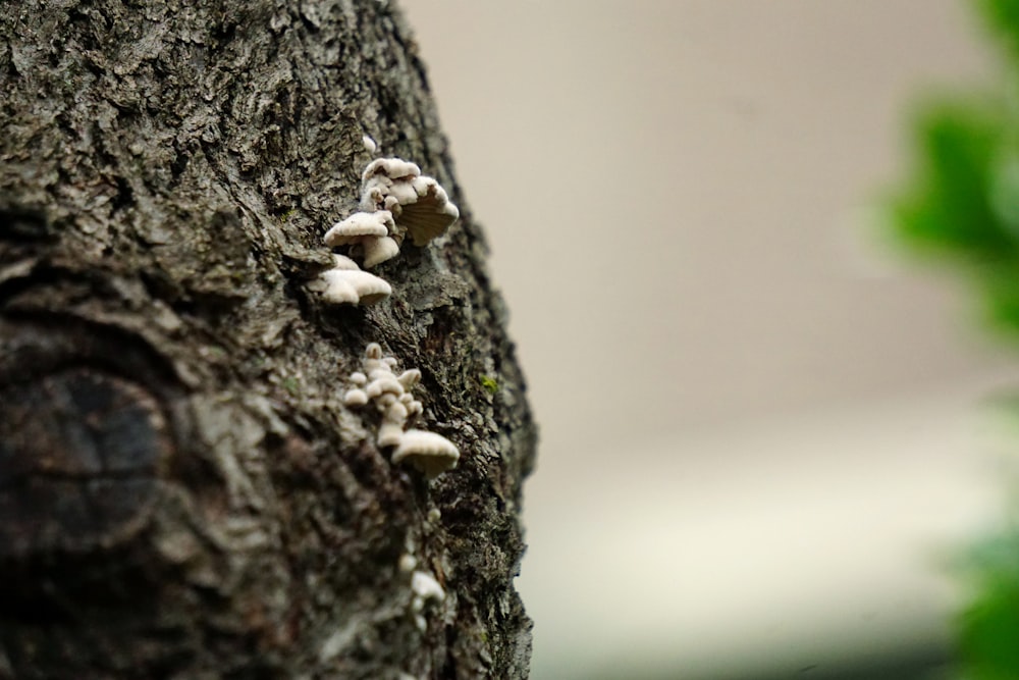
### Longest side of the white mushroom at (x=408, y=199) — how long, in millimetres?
Probably 26 mm.

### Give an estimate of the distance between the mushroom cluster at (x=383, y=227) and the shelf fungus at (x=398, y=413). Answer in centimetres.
Looks like 5.5 cm.

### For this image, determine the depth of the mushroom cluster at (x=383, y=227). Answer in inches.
13.0 in.

